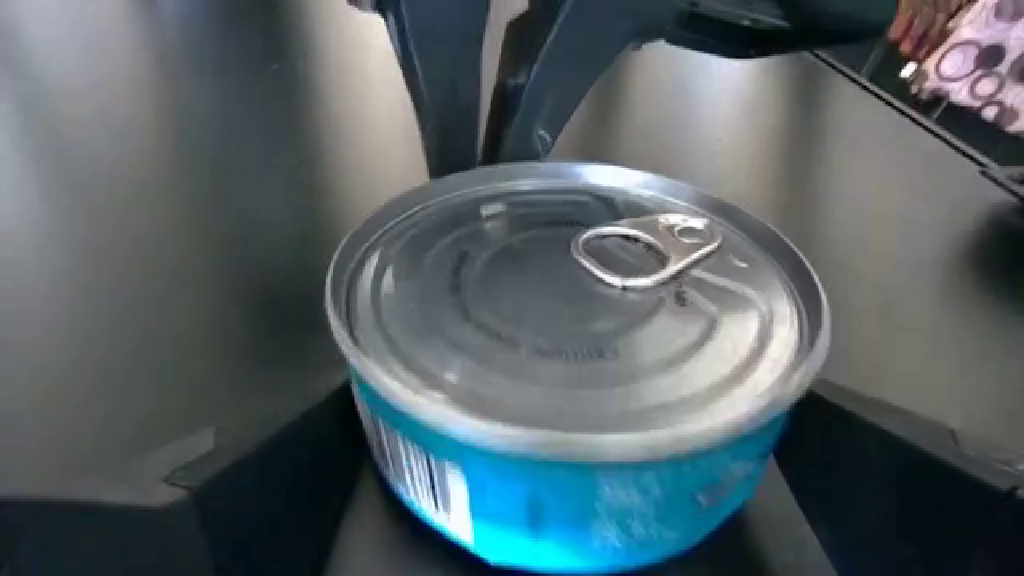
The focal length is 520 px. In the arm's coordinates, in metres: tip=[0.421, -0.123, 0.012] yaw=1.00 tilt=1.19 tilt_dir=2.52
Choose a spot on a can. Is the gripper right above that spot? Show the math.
Can: pixel (578, 314)
Spot straight below the gripper: (564, 383)
Error right in the image ≈ -0.004 m
Error up in the image ≈ -0.010 m, ignoring height (the point only appears above the landing spot because of the viewpoint)
Image right, in the arm's axes = (cos(yaw), sin(yaw)) = (cos(1.00), sin(1.00)) = (0.540, 0.841)
Image up, in the arm's axes = (-sin(yaw), cos(yaw)) = (-0.841, 0.540)
Move = error right × image right + error up × image up = -0.004 × (0.540, 0.841) + (-0.010) × (-0.841, 0.540) = (0.006, -0.009) m
New position = tip + move = (0.421, -0.123) + (0.006, -0.009) = (0.427, -0.132) m
Distance to move = √(0.006² + (-0.009)²) = 0.011 m
Lined up (within 0.02 m)? 0.011 < 0.02, so yes
